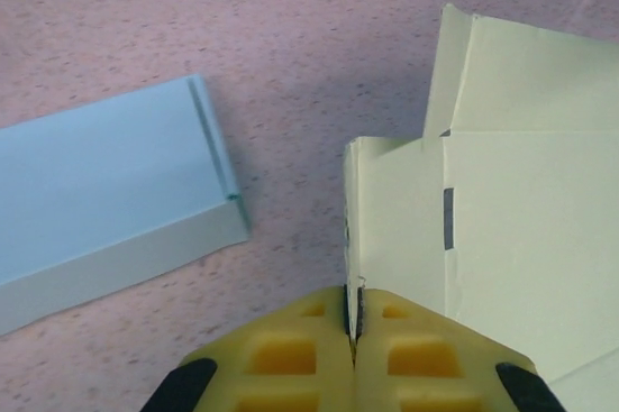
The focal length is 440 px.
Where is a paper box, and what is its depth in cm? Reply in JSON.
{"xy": [116, 191], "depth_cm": 23.1}
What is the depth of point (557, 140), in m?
0.172
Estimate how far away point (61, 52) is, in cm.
35.1
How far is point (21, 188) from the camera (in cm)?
23.0
